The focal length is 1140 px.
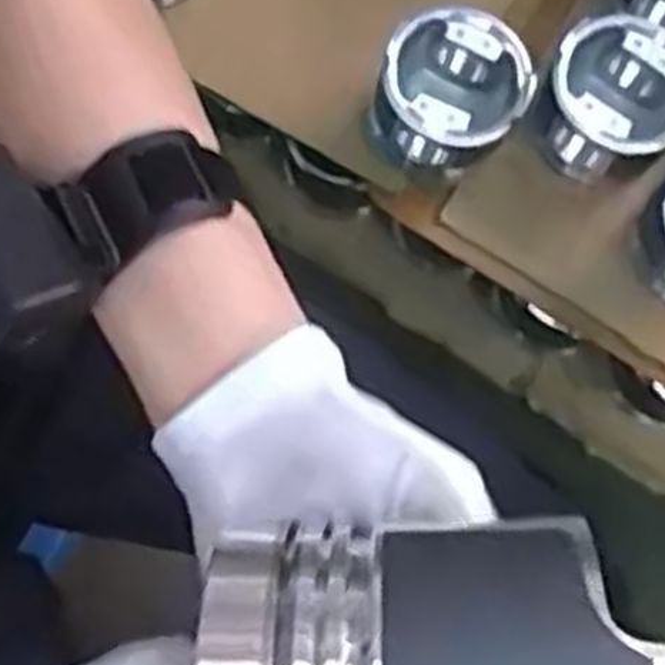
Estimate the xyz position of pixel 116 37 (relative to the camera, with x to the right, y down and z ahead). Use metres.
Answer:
(-0.074, -0.101, 0.381)

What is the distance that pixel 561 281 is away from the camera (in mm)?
839

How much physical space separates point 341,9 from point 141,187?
0.655m

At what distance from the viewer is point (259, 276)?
1.195ft

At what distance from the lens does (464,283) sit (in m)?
0.936

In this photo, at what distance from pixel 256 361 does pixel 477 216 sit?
1.707 feet

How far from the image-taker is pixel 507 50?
0.764 m

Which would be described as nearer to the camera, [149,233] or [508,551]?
[508,551]

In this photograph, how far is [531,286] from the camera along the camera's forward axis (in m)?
0.838

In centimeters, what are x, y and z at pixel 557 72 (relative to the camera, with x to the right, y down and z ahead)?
(15.1, -17.5, 75.3)

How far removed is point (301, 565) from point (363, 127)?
560 millimetres

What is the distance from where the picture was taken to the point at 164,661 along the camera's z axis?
0.305 m

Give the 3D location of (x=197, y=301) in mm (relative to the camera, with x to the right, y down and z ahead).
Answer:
(-42, -10, 356)

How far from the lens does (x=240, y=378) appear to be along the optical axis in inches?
13.81

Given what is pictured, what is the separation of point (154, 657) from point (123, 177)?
14.3cm

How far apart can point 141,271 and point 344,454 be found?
0.284 feet

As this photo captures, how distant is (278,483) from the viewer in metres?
0.342

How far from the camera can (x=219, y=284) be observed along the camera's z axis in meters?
0.357

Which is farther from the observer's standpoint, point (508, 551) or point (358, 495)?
point (358, 495)

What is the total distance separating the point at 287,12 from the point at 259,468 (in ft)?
2.288
